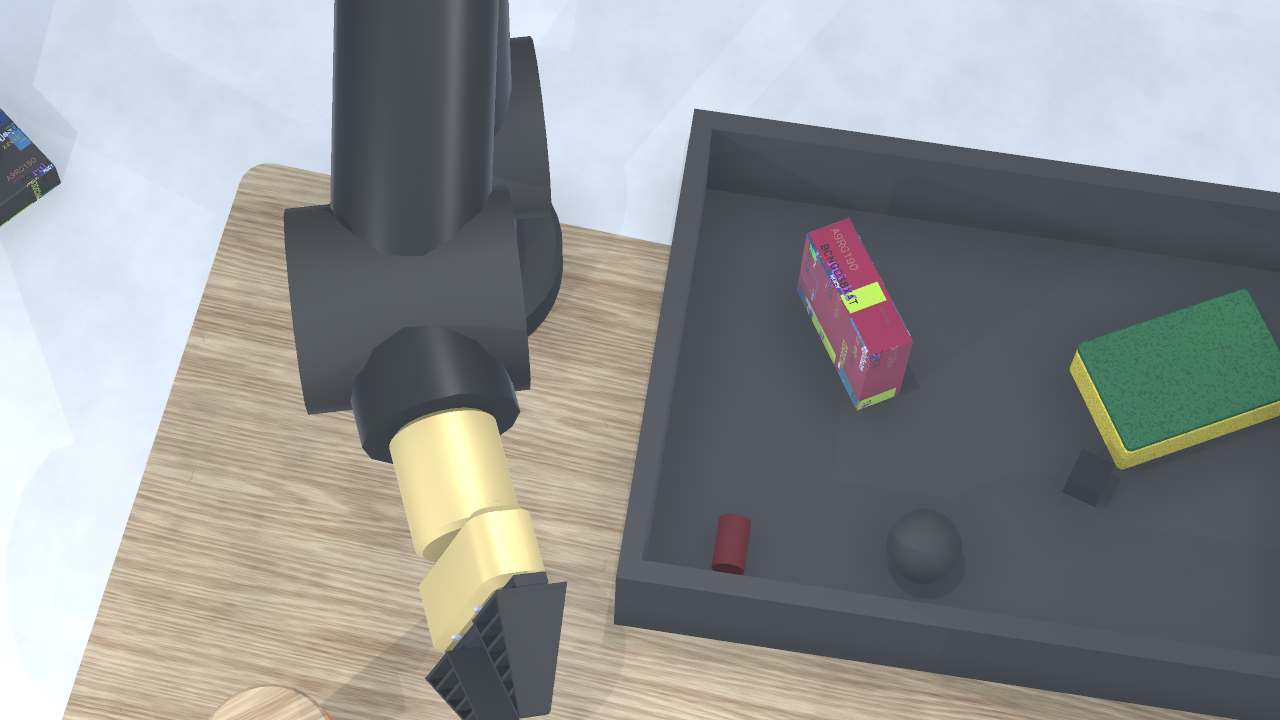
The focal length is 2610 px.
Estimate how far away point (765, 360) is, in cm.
155.7
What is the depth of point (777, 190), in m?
1.59
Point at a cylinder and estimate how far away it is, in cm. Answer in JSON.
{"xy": [731, 544], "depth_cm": 148.5}
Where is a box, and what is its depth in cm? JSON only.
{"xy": [853, 314], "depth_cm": 148.7}
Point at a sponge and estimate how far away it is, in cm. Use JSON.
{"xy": [1180, 378], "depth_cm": 152.1}
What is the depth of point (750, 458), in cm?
152.9
